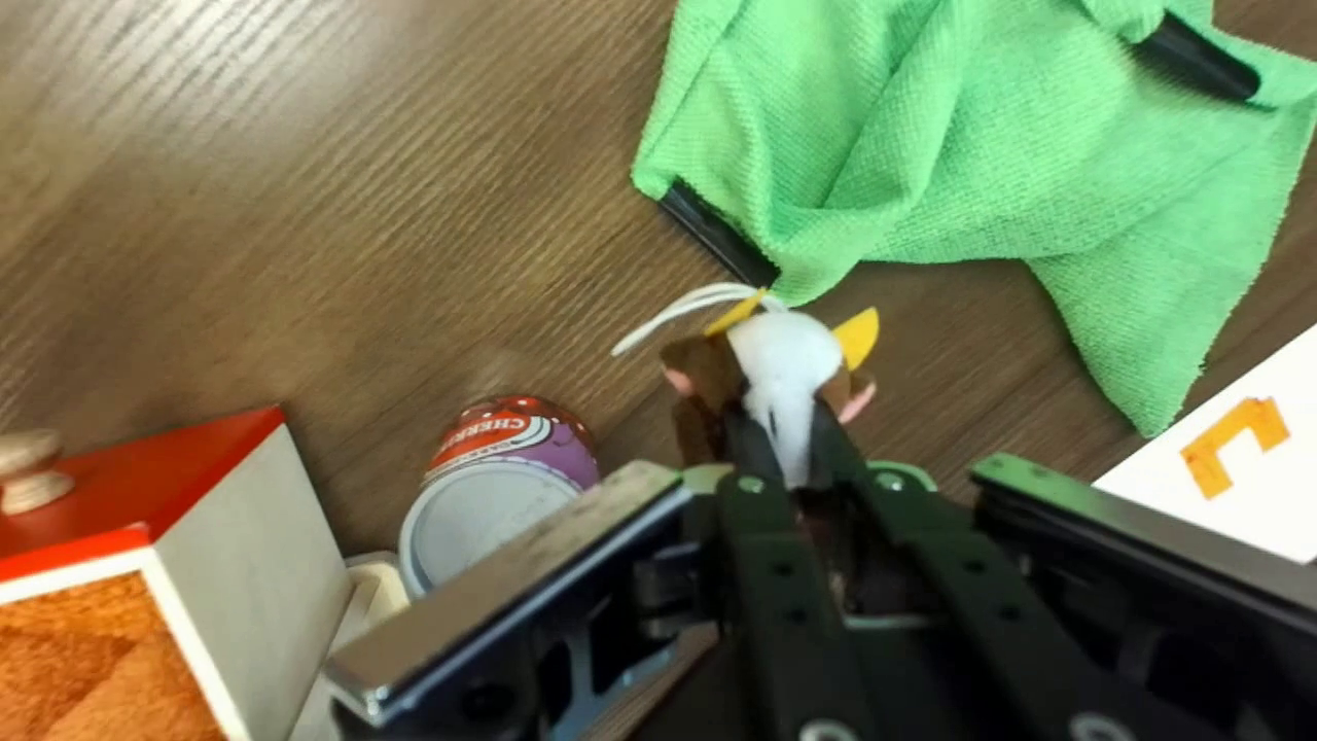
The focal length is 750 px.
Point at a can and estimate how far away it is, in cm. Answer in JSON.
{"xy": [514, 466], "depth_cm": 23.6}
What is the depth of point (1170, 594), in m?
0.10
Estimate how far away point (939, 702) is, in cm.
8.2
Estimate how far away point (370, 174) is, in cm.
26.0
